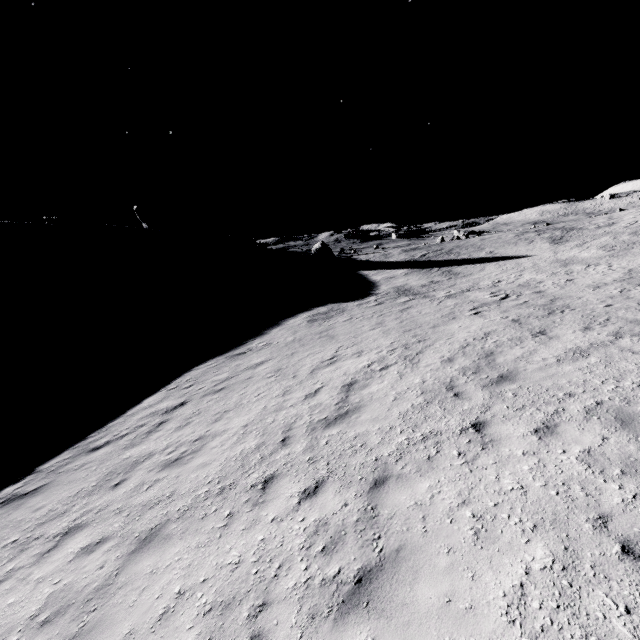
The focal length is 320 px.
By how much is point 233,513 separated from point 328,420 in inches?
118

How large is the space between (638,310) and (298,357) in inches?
456

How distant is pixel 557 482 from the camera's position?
4.39 m

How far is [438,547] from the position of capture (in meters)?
3.99

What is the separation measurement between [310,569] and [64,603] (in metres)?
3.86

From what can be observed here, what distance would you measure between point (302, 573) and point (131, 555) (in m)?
3.21

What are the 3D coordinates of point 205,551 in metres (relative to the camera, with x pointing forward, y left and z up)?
(5.00, 1.79, -3.62)

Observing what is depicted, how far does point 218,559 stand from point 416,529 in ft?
9.70

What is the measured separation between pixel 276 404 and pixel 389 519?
5558 mm

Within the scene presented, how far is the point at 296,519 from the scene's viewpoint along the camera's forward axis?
5113 millimetres

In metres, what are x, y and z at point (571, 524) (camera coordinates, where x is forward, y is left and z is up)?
(3.77, -2.96, -2.41)

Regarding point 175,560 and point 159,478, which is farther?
point 159,478

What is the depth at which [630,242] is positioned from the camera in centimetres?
2369

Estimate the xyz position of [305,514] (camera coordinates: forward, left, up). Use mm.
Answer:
(5160, 234, -3136)

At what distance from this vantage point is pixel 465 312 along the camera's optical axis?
14.8 metres

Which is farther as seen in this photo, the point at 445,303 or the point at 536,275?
the point at 536,275

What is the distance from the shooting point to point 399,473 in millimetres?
5453

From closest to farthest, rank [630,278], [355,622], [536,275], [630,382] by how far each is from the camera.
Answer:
[355,622] → [630,382] → [630,278] → [536,275]

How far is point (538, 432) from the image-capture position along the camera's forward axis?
5477 mm

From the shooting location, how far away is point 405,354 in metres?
10.8

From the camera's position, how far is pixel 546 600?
3.14 meters

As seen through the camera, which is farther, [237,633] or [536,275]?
[536,275]

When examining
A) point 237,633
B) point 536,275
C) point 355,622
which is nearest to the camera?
point 355,622
